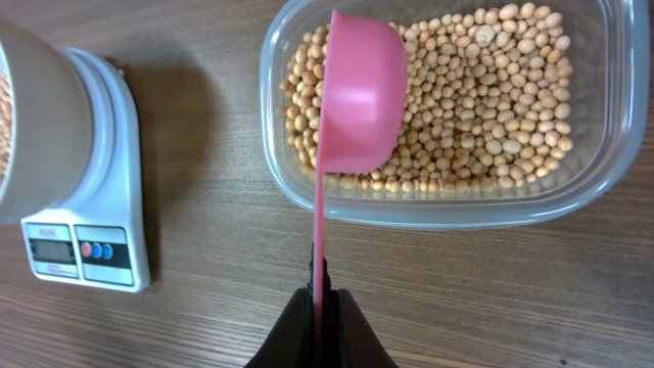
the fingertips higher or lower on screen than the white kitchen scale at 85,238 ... Lower
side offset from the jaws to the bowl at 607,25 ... Right: 10.9 cm
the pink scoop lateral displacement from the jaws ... Right: 1.5 cm
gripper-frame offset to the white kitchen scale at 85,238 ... Left: 22.1 cm, then down: 10.1 cm, then forward: 18.1 cm
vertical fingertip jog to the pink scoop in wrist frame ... Up: 5.4 cm
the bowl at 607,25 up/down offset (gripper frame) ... Up: 7.4 cm
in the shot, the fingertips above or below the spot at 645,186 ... Below
